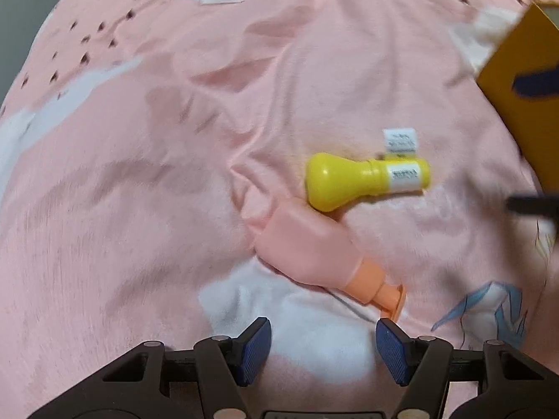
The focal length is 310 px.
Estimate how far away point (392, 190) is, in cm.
19.6
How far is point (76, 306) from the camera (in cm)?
9.7
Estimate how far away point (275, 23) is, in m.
0.211
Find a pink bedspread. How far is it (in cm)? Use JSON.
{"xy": [157, 123], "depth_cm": 15.3}
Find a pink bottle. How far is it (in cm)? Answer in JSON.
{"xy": [310, 248], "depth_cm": 18.2}
